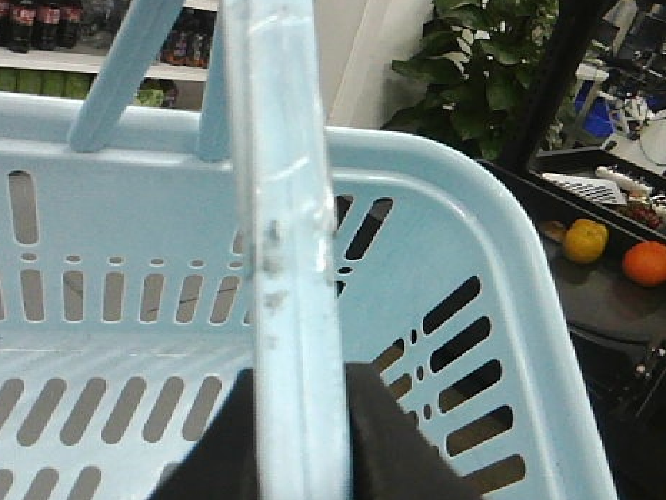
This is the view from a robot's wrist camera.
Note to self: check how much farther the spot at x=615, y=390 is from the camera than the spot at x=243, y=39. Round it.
0.39m
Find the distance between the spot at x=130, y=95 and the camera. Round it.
0.21m
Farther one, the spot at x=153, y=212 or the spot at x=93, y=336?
the spot at x=93, y=336
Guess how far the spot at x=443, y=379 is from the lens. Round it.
0.28m
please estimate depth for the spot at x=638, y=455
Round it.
0.50m
